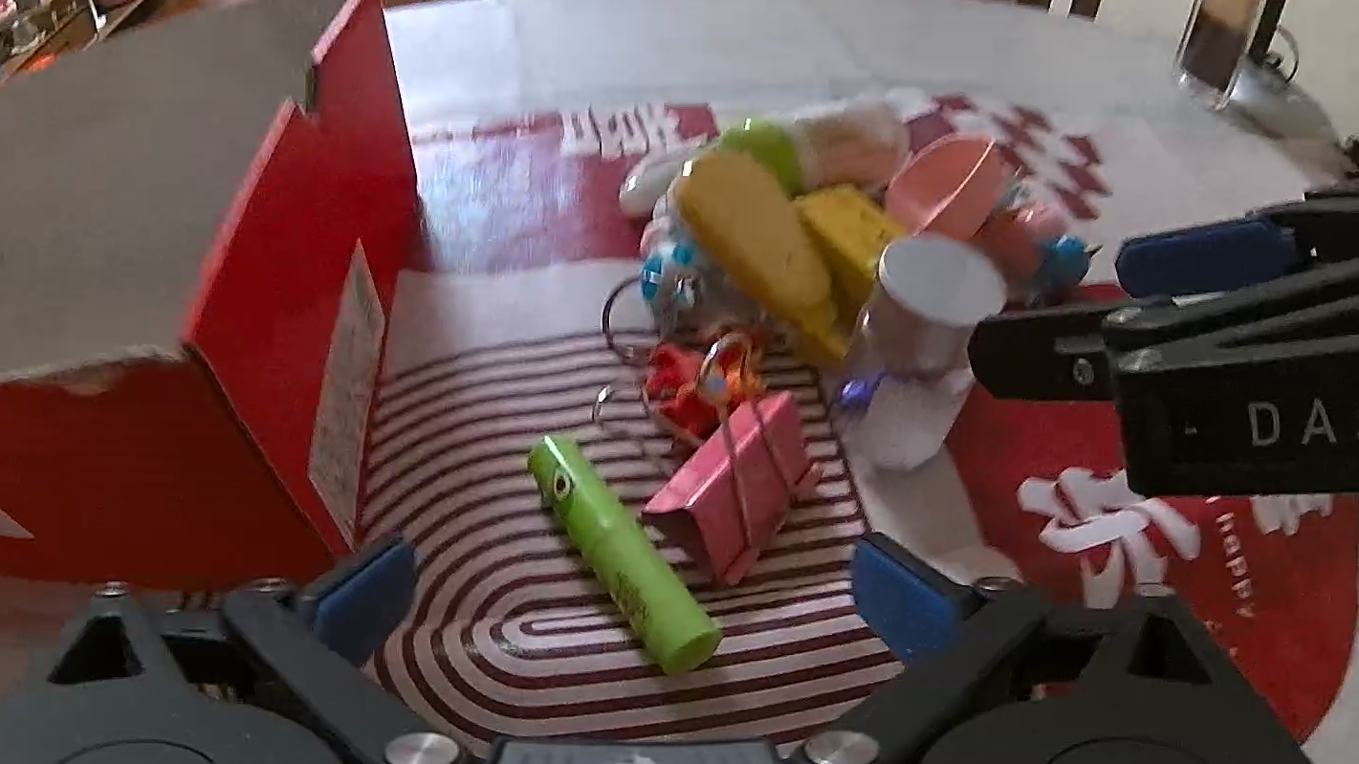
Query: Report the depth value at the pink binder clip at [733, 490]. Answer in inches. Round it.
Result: 7 in
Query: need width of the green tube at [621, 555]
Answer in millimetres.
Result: 17 mm
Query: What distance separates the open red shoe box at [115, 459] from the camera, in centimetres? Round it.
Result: 13 cm
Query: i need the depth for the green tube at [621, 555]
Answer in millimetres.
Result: 177 mm
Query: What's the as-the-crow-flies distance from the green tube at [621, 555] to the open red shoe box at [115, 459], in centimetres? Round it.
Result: 12 cm
